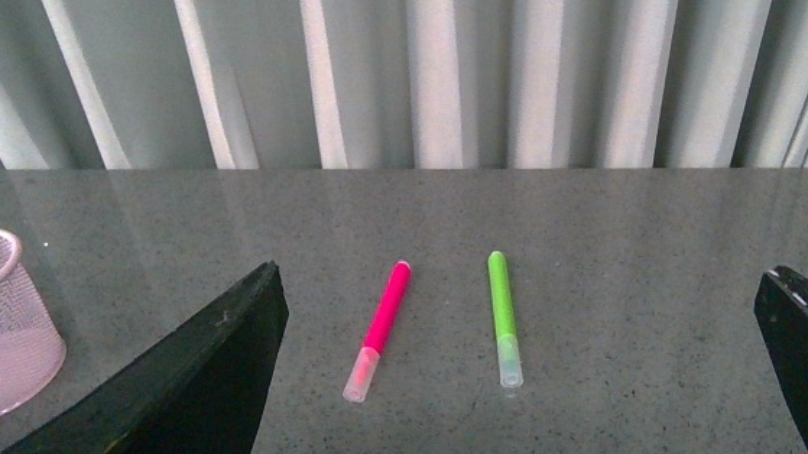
- A point one quarter of the way from the pink cup toward the green pen seen at (502, 315) lies on which side of the pink cup, right or left?
= right
- If the image were mirrored left to right before planning, on which side, left or right, would the pink cup appear?
= right
- In the camera image, which side of the pink pen seen at (379, 328), right or left, is the one farther from the gripper?
= left
